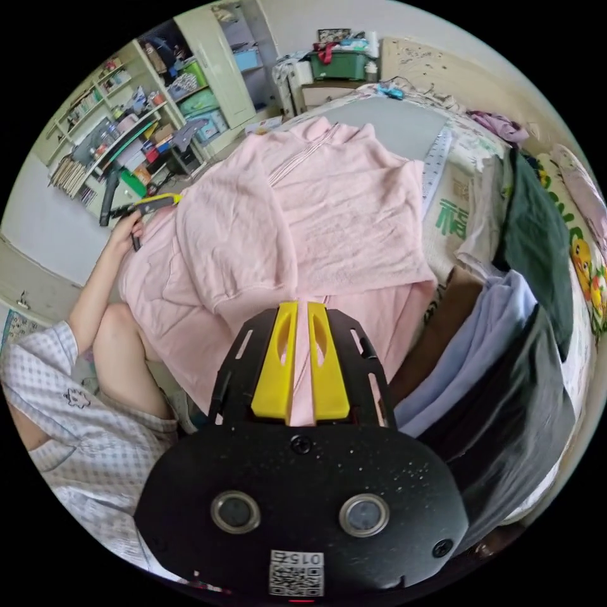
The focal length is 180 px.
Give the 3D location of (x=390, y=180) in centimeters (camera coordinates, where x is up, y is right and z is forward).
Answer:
(20.2, 13.9, 22.4)

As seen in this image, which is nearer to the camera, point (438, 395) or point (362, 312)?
point (438, 395)

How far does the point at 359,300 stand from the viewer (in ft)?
0.66

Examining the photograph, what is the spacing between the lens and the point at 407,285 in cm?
19.8

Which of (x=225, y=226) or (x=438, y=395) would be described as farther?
(x=225, y=226)

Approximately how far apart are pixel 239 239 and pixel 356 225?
16.7 cm

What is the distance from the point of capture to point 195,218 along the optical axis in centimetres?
27.8

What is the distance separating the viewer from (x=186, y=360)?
0.21 meters

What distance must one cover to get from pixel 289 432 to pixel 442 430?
0.483 feet

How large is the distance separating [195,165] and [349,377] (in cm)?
203.6

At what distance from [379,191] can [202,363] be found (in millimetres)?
361

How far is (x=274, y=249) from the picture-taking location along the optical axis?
224 millimetres

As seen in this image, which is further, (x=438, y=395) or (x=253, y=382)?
(x=438, y=395)

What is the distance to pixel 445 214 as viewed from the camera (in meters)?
0.22

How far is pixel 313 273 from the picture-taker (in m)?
0.21

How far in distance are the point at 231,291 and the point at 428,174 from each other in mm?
432

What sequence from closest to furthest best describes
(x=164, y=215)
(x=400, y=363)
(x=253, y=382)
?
(x=253, y=382)
(x=400, y=363)
(x=164, y=215)

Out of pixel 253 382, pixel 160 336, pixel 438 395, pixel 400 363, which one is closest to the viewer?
pixel 253 382

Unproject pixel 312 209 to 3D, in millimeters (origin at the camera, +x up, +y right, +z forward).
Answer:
(143, 12, 240)

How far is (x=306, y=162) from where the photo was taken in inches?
11.19

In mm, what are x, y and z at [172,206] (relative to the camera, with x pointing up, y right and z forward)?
(235, -311, 311)

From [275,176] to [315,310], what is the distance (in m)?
0.30

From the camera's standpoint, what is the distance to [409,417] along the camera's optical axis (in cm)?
14.1
